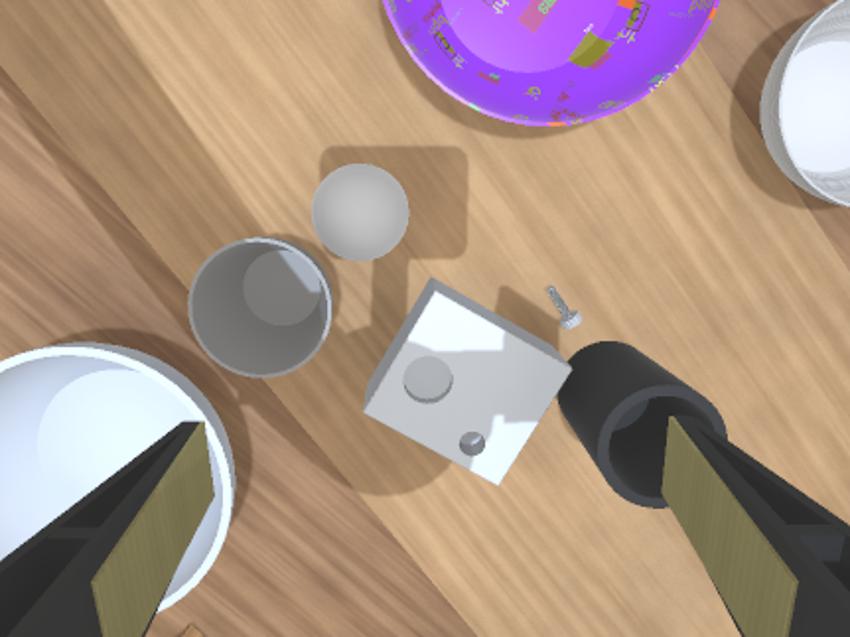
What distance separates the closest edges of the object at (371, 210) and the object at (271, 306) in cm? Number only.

0.6

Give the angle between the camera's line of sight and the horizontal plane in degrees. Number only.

76

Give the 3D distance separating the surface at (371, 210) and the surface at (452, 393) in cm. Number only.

8.1

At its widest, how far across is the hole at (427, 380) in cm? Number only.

2.0

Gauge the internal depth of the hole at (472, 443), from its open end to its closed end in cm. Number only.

1.0

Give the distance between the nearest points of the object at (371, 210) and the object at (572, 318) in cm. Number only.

7.0

